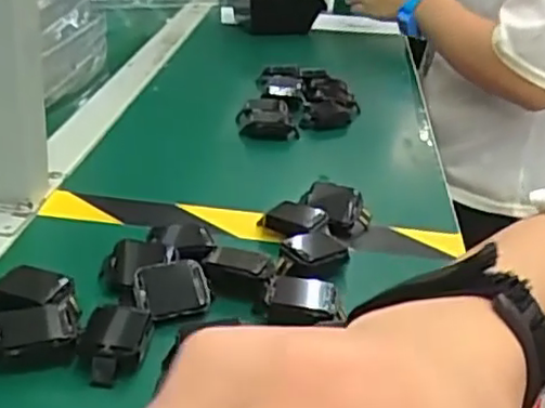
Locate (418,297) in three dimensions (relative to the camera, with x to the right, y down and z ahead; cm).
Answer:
(4.2, 2.7, 20.8)

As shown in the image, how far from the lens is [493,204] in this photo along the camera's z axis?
0.974 metres

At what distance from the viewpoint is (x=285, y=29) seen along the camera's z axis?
106.9 centimetres

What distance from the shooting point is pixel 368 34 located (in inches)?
42.64

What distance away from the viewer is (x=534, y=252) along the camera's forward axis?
0.317 m

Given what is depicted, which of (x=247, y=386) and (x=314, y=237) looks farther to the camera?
(x=314, y=237)

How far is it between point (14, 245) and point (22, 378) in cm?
12.9

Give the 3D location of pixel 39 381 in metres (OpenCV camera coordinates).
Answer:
(-0.115, 0.088, 0.355)

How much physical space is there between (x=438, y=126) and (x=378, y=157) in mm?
104

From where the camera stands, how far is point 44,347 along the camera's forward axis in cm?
35.6

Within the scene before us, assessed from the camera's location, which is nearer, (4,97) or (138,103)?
(4,97)

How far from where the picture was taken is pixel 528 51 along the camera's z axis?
81.5cm

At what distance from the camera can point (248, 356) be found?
11.6 cm

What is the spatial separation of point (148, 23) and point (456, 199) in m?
0.549

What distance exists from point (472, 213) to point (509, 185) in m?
0.067

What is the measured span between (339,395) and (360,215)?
1.349 ft

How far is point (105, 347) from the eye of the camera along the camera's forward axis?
35.8 centimetres

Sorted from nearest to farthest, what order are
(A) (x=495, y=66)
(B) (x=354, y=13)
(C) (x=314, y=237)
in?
(C) (x=314, y=237)
(A) (x=495, y=66)
(B) (x=354, y=13)

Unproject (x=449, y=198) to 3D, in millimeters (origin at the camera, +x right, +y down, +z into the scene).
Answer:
(257, -8, 1046)

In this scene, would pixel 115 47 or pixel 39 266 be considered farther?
pixel 115 47

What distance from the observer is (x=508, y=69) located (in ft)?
2.815

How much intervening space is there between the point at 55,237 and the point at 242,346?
1.258 feet

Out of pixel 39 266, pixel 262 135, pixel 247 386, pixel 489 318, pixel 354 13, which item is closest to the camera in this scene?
pixel 247 386
